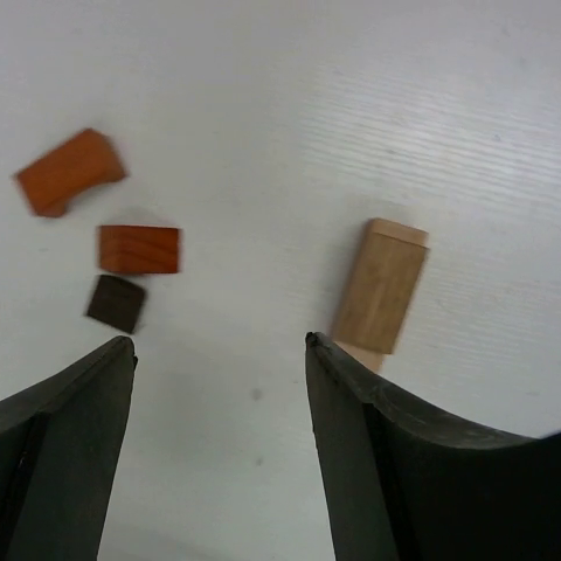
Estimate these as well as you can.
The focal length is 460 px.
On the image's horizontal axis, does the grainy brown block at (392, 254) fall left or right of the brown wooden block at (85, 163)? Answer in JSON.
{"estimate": "right"}
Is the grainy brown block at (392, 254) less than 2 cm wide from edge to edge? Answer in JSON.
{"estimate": false}
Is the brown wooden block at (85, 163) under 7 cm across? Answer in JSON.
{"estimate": true}
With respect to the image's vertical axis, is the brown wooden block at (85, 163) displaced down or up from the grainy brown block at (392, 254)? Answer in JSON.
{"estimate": "up"}
